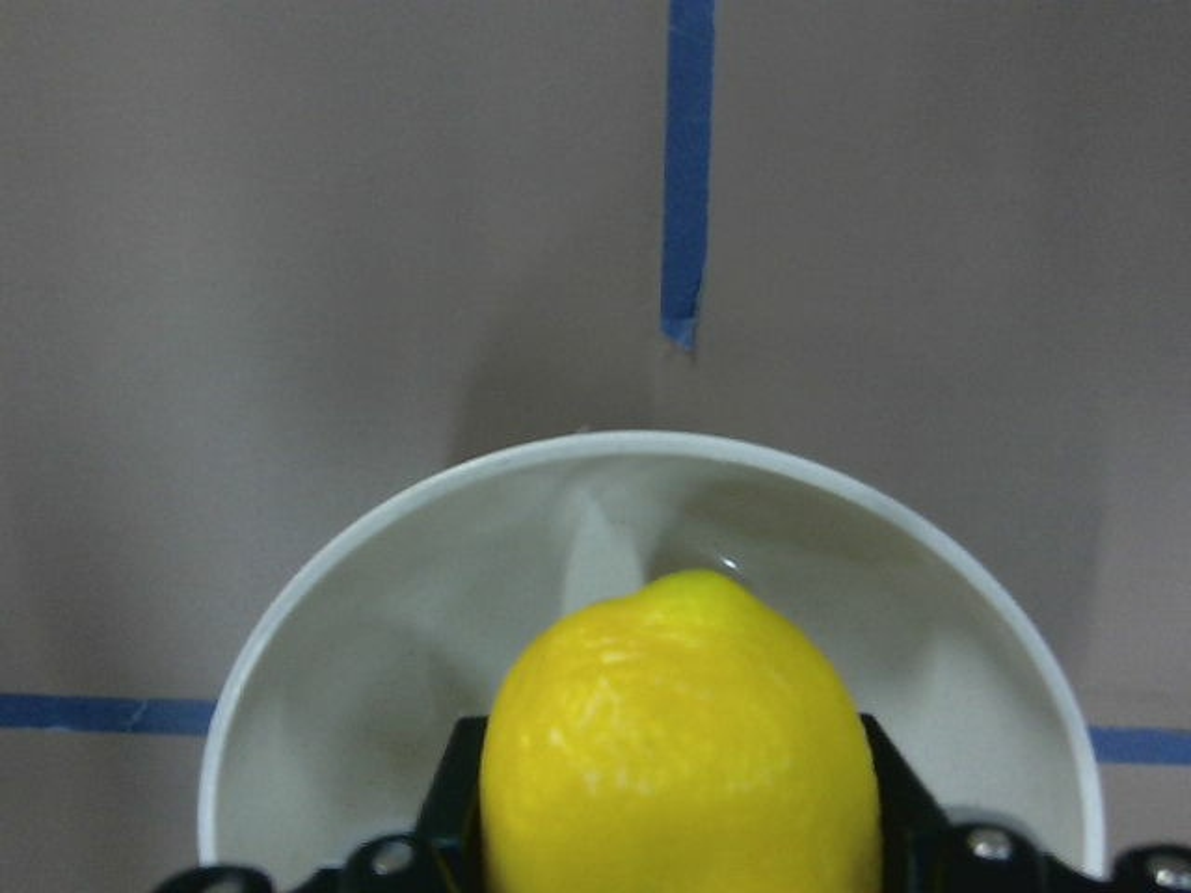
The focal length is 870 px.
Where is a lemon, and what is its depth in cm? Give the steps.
Location: (676, 745)
Opposite edges: (488, 732), (862, 732)
Apparent size = 862 - 488 = 374 px
True size ≈ 5.9 cm
Distance = focal length * true size / apparent size = 870 * 5.9 / 374 = 13.7 cm
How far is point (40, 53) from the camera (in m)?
0.193
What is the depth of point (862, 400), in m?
0.198
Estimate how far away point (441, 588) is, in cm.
20.0
